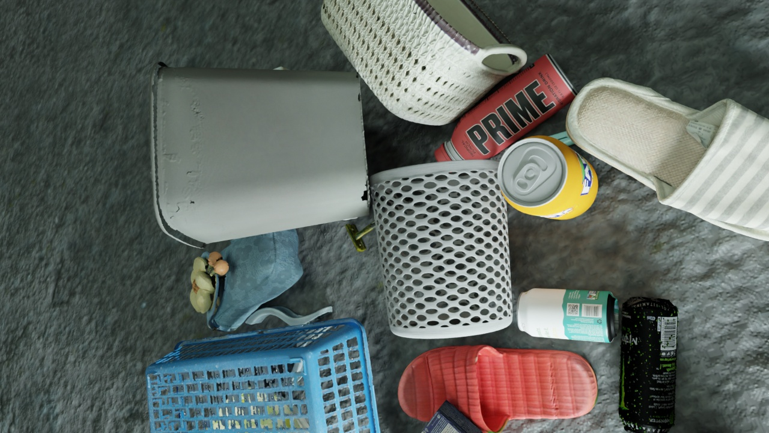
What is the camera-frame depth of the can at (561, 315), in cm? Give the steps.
Opposite edges: (517, 310), (618, 316)
Actual size across the view ≈ 11.3 cm
Size in the image = √((618 − 517)² + (316 − 310)²) = 101 px
Focal length ≈ 550 px
Distance from the camera = focal length × actual size ÷ size in the image = 550 × 11.3 ÷ 101 = 61.5 cm
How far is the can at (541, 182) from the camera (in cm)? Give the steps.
Opposite edges: (497, 177), (597, 177)
Actual size across the view ≈ 10.7 cm
Size in the image = 597 − 497 = 100 px
Distance from the camera = focal length × actual size ÷ size in the image = 550 × 10.7 ÷ 100 = 58.9 cm
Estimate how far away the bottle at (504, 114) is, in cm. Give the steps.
Opposite edges: (439, 161), (563, 73)
Actual size across the view ≈ 18.2 cm
Size in the image = √((563 − 439)² + (161 − 73)²) = 152 px
Distance from the camera = focal length × actual size ÷ size in the image = 550 × 18.2 ÷ 152 = 65.9 cm
